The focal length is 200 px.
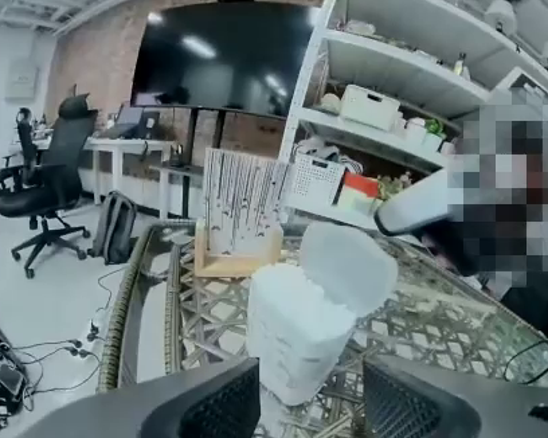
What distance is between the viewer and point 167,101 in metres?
1.283

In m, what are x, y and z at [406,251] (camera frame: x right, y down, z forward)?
(0.364, 0.082, 0.477)

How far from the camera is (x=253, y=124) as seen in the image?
1675 millimetres

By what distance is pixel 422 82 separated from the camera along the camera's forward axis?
0.851 m

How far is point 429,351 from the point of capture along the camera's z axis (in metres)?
0.167

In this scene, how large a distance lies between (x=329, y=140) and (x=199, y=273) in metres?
1.358

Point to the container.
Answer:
(293,332)

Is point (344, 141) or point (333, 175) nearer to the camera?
point (333, 175)

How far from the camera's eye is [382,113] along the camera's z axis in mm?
801

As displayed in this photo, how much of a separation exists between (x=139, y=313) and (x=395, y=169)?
164.8 centimetres

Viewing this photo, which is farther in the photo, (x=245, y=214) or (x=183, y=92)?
(x=183, y=92)

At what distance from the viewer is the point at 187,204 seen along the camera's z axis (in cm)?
162.9

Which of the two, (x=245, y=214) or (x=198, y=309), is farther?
(x=245, y=214)

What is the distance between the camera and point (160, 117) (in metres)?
1.831

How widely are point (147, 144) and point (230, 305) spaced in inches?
67.00

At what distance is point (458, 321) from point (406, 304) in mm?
109

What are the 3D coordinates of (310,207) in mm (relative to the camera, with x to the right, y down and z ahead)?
(183, -60, 1017)

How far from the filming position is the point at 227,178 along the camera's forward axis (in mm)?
214
